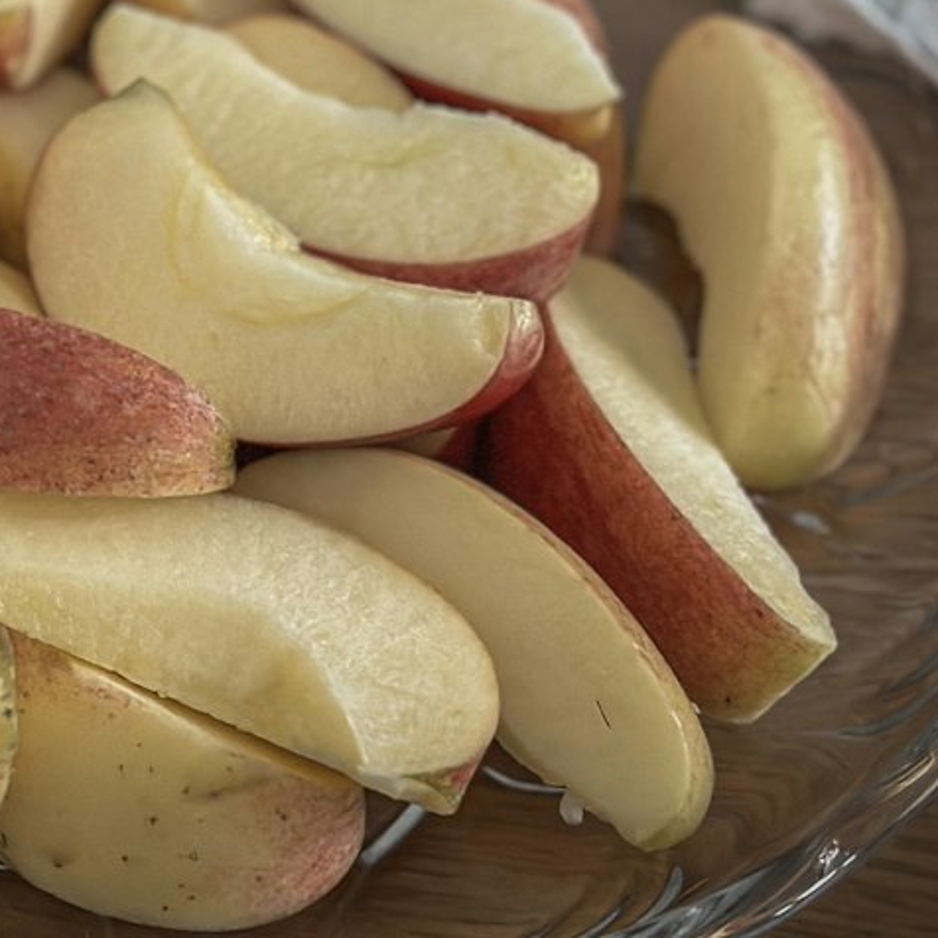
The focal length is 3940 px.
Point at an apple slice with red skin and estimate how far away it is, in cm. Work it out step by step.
Location: (251, 292)
Edge pixels: (34, 182), (487, 408)
Apparent size = sqrt((487 - 34)^2 + (408 - 182)^2) = 506 px
Real size ≈ 6.7 cm
Depth = focal length * real size / apparent size = 3940 * 6.7 / 506 = 52.2 cm
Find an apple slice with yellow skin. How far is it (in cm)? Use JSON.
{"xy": [237, 625], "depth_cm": 49.0}
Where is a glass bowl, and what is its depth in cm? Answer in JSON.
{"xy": [511, 854], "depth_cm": 50.9}
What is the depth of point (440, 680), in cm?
49.0
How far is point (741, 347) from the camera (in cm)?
54.4
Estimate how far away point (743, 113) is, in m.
0.567
